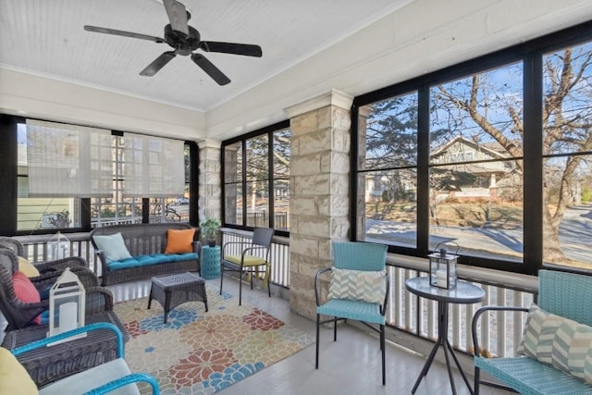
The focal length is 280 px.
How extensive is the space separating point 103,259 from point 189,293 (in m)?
1.74

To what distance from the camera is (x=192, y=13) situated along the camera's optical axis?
2.56 metres

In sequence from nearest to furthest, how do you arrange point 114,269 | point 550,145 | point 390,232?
point 550,145 → point 390,232 → point 114,269

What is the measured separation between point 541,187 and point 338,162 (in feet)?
5.51

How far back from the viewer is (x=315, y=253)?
3125 mm

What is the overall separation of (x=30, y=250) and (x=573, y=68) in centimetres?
626

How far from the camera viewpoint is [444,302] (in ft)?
6.12

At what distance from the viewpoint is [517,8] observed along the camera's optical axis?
189 cm

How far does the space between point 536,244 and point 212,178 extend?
4.90m

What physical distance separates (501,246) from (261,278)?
3127 millimetres

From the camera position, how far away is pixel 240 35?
2.92m

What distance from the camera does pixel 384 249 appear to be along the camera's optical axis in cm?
257

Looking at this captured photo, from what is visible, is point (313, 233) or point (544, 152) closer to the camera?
point (544, 152)

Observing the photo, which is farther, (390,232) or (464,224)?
(390,232)

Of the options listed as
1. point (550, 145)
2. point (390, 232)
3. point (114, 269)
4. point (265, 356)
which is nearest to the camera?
point (550, 145)

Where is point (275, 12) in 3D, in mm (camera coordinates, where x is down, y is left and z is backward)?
(-1668, 188, -2551)

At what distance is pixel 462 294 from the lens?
1.89 metres

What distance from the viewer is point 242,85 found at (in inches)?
167

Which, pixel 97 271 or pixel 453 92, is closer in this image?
pixel 453 92

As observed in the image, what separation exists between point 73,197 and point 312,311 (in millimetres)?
3934

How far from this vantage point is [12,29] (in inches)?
111

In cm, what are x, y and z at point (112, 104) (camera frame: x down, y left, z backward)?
(-144, 286, -440)

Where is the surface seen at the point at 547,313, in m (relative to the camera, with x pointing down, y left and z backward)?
(0.66, -1.44, -1.62)
